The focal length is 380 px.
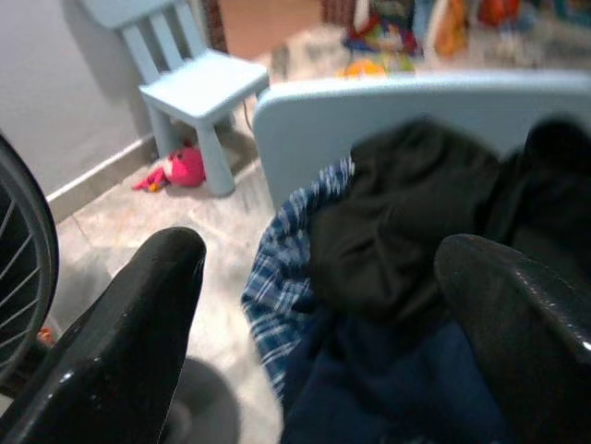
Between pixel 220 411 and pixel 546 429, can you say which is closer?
pixel 546 429

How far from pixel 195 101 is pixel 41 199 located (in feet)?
2.822

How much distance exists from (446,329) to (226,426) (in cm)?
69.9

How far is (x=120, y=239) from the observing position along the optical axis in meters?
1.060

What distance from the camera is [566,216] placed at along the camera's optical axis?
0.247 m

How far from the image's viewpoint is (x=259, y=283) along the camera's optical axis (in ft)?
0.909

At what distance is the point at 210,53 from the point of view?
3.940 ft

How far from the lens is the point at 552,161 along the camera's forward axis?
291mm

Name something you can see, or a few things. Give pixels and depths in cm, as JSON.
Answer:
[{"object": "blue plaid cloth", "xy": [287, 278], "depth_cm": 28.9}]

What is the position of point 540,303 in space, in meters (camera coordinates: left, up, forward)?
(-0.042, -0.015, 0.065)

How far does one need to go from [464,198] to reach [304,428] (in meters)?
0.166

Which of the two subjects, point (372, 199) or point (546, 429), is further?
point (372, 199)

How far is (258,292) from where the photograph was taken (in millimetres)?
273

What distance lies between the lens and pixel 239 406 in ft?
2.651

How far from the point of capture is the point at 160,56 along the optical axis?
3.652 ft

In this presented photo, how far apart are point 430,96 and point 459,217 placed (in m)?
0.201

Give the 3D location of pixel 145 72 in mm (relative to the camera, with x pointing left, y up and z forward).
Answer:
(439, 421, 1075)
